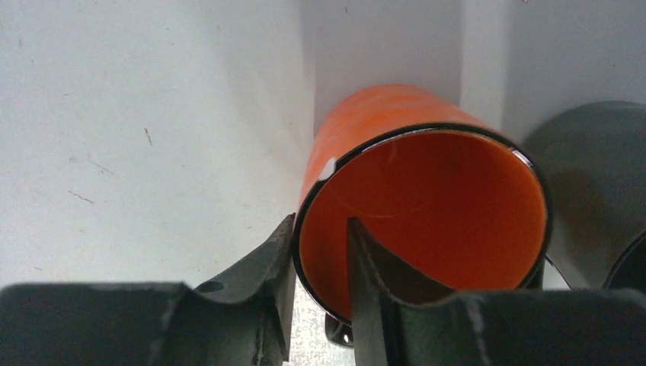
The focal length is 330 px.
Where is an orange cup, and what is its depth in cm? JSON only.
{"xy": [414, 169], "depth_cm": 18.6}
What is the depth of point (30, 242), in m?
0.22
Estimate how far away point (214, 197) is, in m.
0.20
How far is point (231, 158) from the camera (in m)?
0.19
